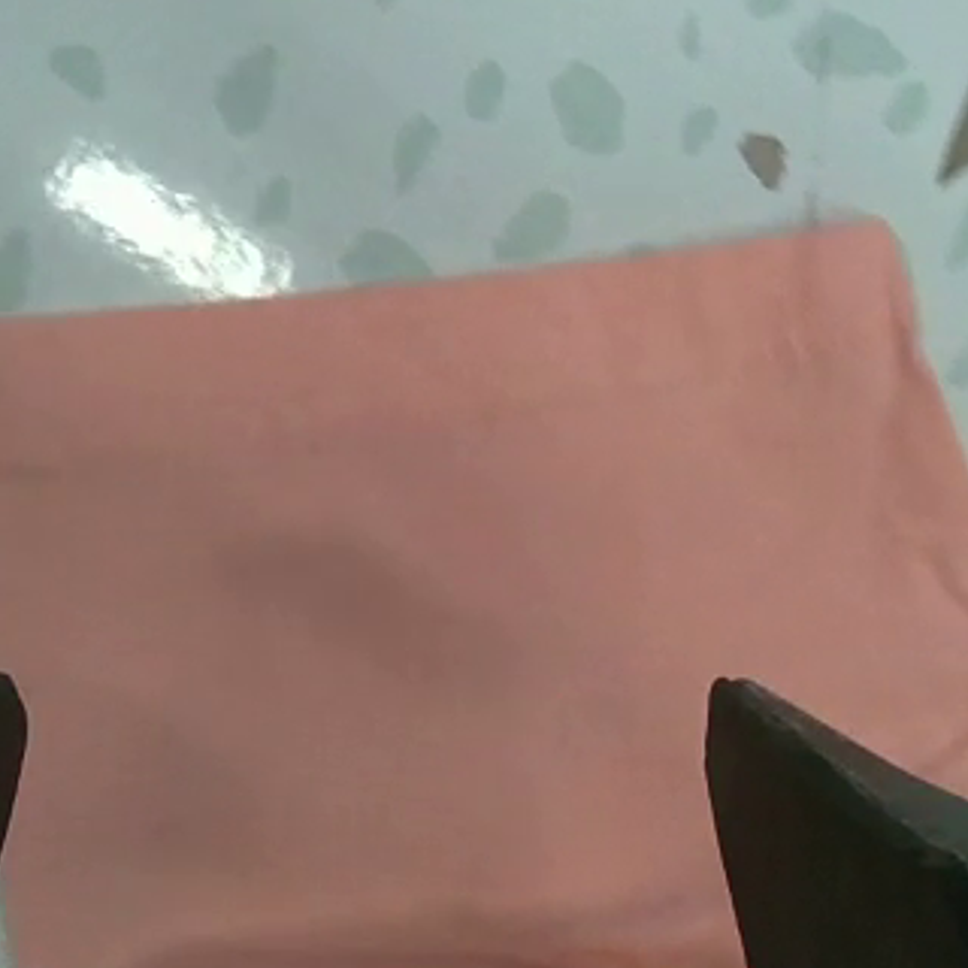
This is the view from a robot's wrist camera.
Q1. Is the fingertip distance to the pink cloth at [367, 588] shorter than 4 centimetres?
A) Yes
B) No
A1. B

